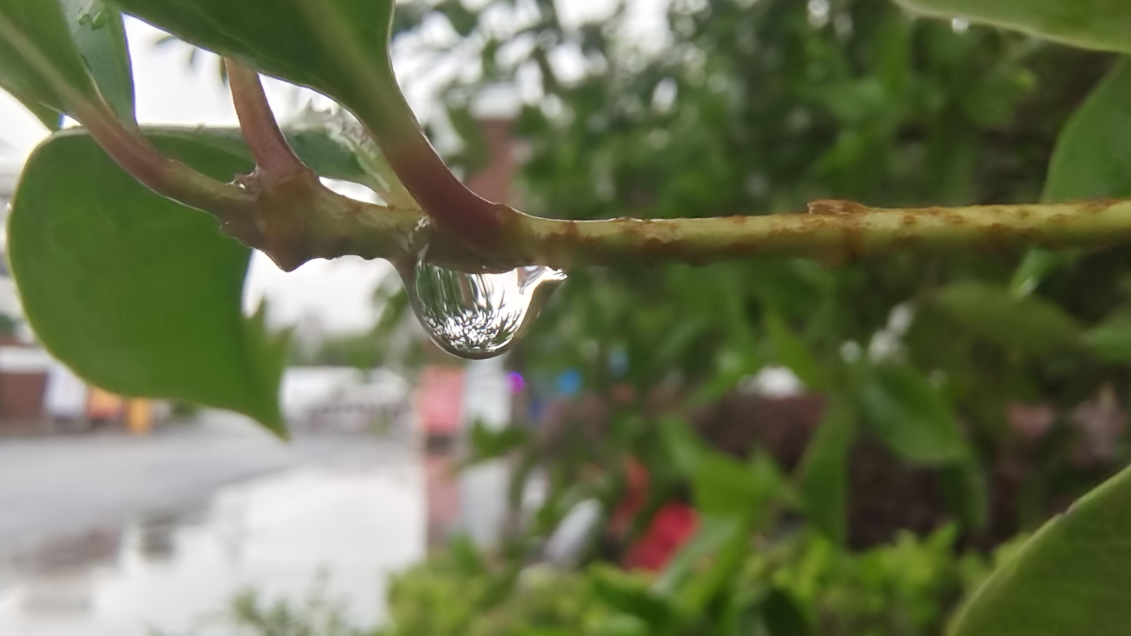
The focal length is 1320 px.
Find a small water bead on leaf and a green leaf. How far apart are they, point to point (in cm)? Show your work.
Small water bead on leaf: pixel (477, 306), depth ~ 4.4 cm
Green leaf: pixel (139, 281), depth ~ 5.1 cm
Offset across the image ~ 1.4 cm
Depth offset = 5.1 - 4.4 = 0.7 cm
Straight-line distance = sqrt(offset across the image**2 + depth offset**2) = sqrt(1.4**2 + 0.7**2) = 1.6 cm
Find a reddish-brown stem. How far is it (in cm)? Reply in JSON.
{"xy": [261, 128], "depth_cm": 4.3}
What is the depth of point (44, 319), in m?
0.050
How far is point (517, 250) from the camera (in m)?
0.040
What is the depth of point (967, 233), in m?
0.040
